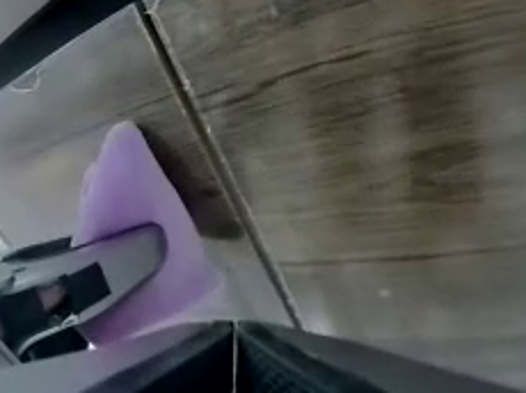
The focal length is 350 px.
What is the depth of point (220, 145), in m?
0.213
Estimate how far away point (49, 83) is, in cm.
24.0
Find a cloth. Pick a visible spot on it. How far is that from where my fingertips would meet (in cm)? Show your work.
Where the fingertips would meet: at (211, 316), depth ≈ 10.7 cm
Cloth: at (129, 209), depth ≈ 21.2 cm
Forward = object depth − fingertip depth = 21.2 − 10.7 = 10.5 cm
Right of the fingertips ≈ -5.9 cm
Down from the fingertips ≈ -1.8 cm
Total distance = √(forward² + right² + down²) = √(10.5² + (-5.9)² + (-1.8)²) = 12.2 cm
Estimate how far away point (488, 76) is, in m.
0.136
